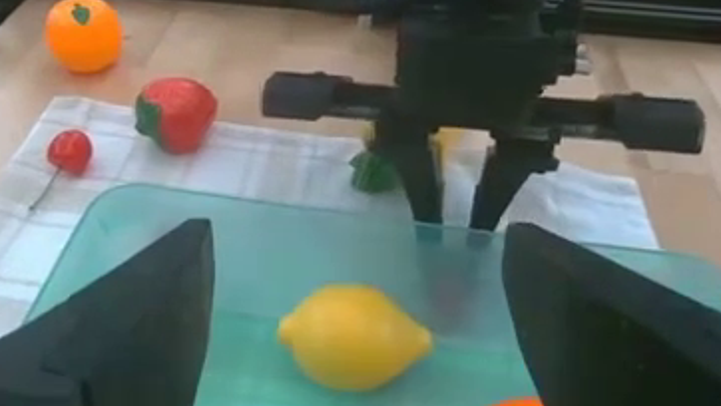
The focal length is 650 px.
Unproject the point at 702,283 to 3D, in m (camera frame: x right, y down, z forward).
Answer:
(0.128, 0.030, 0.261)

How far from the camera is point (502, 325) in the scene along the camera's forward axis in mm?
301

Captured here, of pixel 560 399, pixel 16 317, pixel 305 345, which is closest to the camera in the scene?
pixel 560 399

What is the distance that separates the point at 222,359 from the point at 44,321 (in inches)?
8.89

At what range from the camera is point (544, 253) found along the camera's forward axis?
0.09m

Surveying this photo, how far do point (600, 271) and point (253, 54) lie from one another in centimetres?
41.9

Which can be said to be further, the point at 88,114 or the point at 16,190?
the point at 88,114

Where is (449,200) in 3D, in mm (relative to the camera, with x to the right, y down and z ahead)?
(48, -2, 370)

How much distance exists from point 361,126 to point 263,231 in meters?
0.16

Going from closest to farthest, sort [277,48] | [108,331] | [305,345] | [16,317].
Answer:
[108,331]
[305,345]
[16,317]
[277,48]

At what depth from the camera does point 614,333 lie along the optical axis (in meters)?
0.08

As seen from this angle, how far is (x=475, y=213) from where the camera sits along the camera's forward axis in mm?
314

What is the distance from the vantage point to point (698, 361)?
6.6cm

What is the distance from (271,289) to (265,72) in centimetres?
21.0

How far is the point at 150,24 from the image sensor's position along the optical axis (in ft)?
1.63

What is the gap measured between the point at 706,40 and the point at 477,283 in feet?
1.20

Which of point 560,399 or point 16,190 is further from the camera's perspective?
point 16,190

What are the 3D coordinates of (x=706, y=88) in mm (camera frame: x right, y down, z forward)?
(246, -83, 483)

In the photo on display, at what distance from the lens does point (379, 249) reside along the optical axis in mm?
280

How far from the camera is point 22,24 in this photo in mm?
489

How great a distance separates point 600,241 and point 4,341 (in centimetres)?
33.7

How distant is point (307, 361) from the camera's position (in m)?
0.27

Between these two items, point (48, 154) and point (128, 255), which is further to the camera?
point (48, 154)
